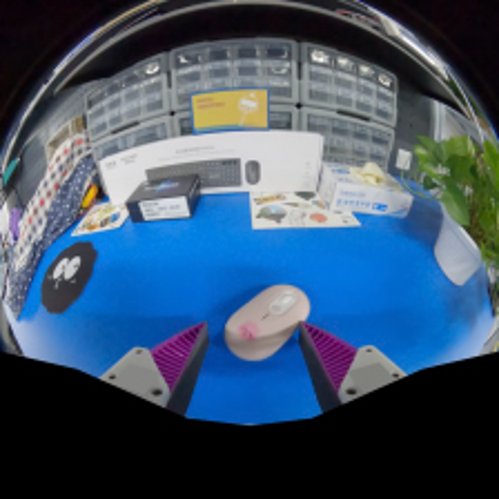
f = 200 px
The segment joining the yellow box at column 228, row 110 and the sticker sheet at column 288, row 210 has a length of 23.3 cm.
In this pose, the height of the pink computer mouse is 3.4 cm.
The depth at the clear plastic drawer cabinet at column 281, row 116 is 36.2 cm.
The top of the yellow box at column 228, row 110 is 22.4 cm above the tabletop.
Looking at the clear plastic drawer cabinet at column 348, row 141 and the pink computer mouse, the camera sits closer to the pink computer mouse.
